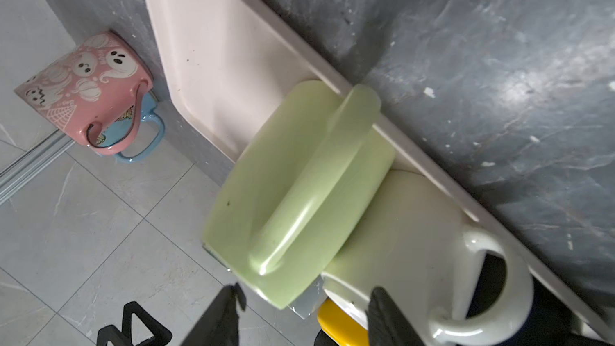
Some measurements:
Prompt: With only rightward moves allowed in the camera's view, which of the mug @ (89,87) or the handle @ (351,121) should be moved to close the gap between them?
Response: the mug

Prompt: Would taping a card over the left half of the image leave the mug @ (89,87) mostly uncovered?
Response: no

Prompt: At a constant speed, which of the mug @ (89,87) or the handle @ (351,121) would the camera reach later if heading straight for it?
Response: the mug

